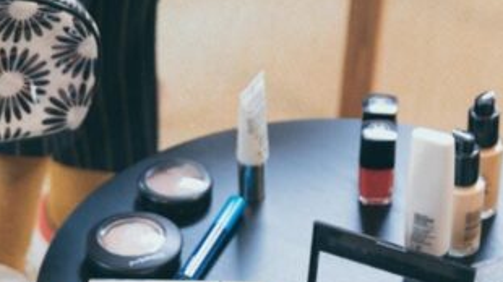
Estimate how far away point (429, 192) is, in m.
1.222
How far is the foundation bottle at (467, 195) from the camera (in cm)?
123.6
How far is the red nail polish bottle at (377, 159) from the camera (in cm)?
129.3
